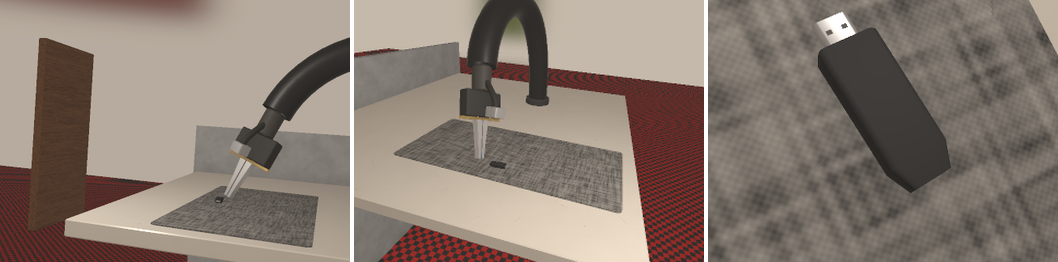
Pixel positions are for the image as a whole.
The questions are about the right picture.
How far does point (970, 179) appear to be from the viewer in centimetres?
10.4

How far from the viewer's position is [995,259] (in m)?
0.099

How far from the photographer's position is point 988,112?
0.109 meters

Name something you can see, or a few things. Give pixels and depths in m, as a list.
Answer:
- plug (881, 102): 0.097 m

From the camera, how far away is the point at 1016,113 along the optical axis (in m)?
0.110

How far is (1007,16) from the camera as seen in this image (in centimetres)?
11.7

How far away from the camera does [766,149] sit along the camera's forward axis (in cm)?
9.9

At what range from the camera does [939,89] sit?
10.9 centimetres

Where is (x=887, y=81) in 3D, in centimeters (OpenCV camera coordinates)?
(0.1, -1.1, 9.8)

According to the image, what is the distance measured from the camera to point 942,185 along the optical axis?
0.102 m
